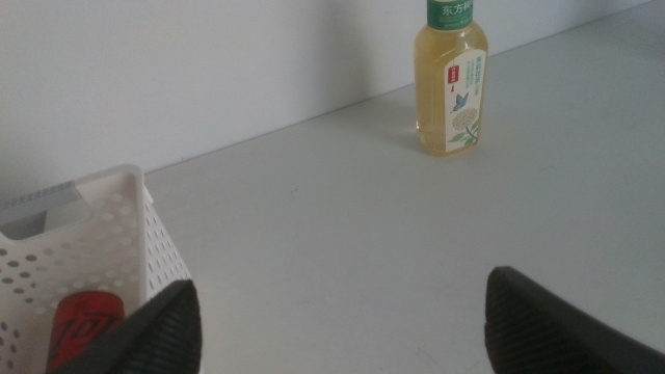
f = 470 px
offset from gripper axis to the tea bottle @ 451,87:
Right by 11 cm, up by 0 cm
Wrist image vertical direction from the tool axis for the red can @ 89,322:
Down
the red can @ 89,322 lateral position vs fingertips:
Left by 21 cm
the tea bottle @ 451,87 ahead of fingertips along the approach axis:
35 cm
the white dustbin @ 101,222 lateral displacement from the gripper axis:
Left by 20 cm
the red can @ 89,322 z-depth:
40 cm
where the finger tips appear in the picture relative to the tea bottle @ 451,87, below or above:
Below
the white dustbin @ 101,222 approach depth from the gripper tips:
27 cm
